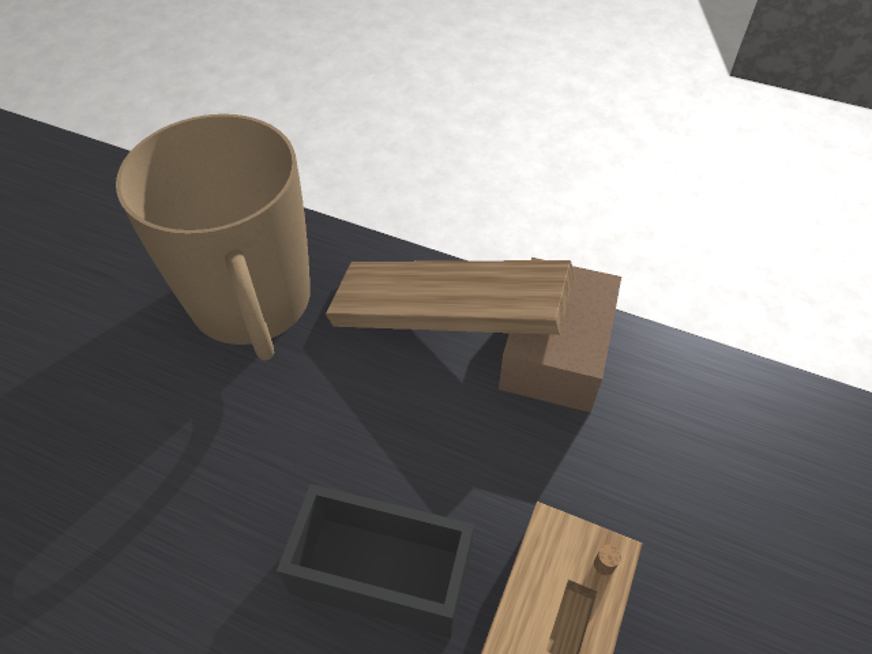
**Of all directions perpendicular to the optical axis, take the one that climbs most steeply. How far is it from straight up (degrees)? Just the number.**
54

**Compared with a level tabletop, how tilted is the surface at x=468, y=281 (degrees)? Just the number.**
18

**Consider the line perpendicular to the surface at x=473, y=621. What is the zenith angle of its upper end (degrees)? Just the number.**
0

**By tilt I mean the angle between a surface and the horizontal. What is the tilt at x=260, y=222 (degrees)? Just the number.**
90

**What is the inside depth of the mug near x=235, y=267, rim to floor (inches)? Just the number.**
4.2

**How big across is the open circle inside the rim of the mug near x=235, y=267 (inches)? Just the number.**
3.6

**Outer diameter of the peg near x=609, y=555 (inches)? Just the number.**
0.4

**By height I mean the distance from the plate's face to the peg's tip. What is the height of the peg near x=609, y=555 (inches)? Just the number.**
0.5

